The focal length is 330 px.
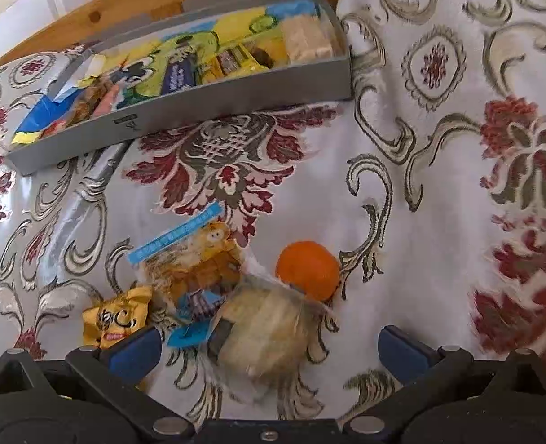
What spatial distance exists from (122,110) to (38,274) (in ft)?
0.491

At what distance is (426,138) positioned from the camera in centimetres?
20.7

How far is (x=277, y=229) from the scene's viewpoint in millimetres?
213

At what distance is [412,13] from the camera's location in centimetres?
23.7

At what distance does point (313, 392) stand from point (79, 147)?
0.288 metres

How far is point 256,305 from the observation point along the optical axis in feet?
0.552

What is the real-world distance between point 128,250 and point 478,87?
25.7 cm

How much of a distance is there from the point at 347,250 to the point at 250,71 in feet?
0.510

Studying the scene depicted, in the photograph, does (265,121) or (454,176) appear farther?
(265,121)

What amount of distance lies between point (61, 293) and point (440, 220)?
0.856ft

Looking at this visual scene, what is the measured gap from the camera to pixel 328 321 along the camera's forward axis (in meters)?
0.181

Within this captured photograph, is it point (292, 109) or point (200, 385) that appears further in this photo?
point (292, 109)

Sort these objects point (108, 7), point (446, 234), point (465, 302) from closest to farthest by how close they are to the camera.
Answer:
point (465, 302)
point (446, 234)
point (108, 7)

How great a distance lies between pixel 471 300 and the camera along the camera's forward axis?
0.432 ft

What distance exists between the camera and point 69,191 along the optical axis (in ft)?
0.951

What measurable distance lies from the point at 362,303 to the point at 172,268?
123mm

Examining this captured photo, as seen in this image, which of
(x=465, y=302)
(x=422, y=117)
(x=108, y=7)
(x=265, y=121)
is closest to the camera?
(x=465, y=302)

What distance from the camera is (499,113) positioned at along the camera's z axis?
0.146 metres

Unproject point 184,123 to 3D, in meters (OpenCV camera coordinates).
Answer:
(-0.073, -0.082, 0.264)

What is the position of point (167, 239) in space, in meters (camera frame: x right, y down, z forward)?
(-0.071, 0.011, 0.220)

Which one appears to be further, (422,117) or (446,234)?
(422,117)

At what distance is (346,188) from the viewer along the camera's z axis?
20.4 centimetres

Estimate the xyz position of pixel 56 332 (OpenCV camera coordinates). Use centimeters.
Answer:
(-16.8, 8.2, 20.9)
